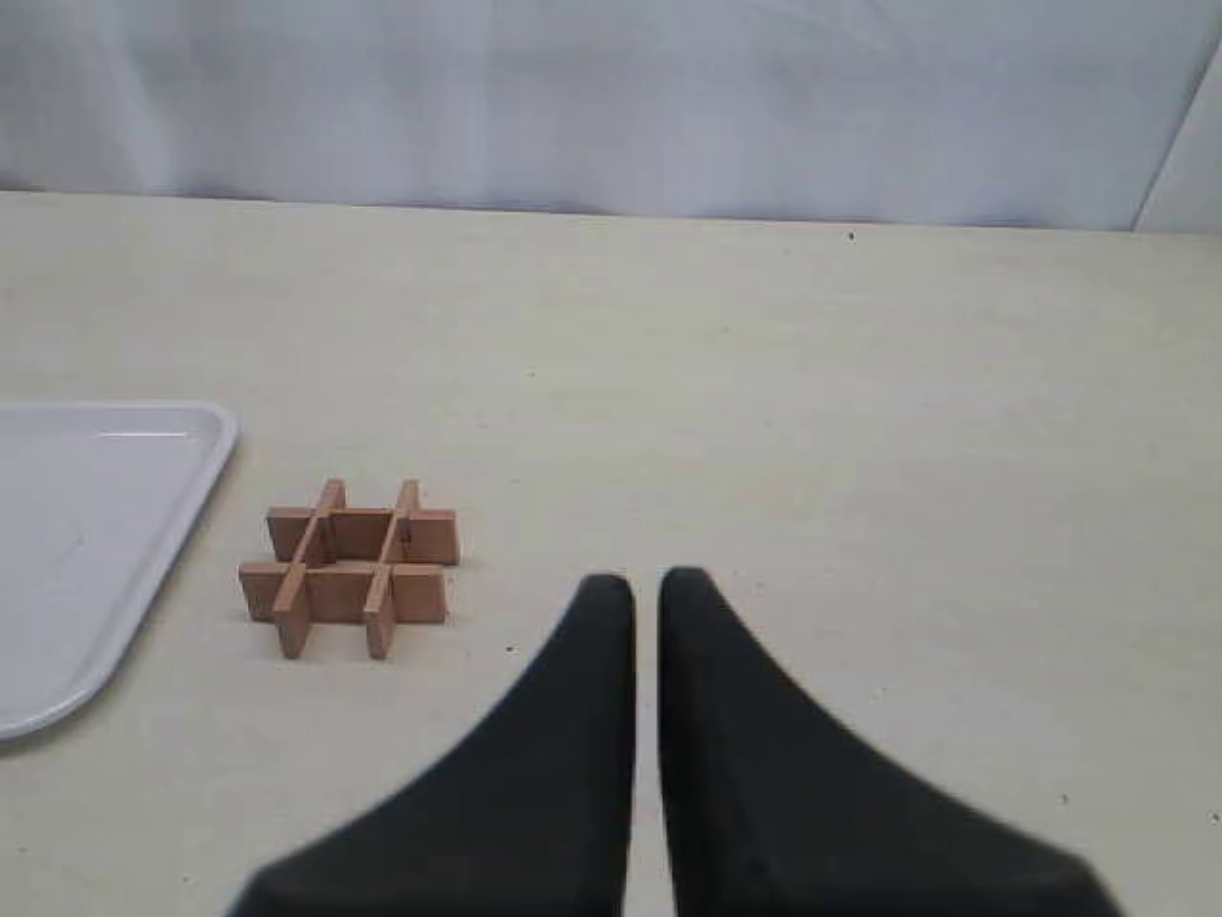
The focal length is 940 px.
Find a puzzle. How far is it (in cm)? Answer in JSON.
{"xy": [350, 568], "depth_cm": 35.7}
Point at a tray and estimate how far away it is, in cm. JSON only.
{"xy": [77, 518], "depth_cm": 40.6}
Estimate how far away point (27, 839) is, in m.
0.29
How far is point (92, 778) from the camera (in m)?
0.31
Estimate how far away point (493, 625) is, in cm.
36.4
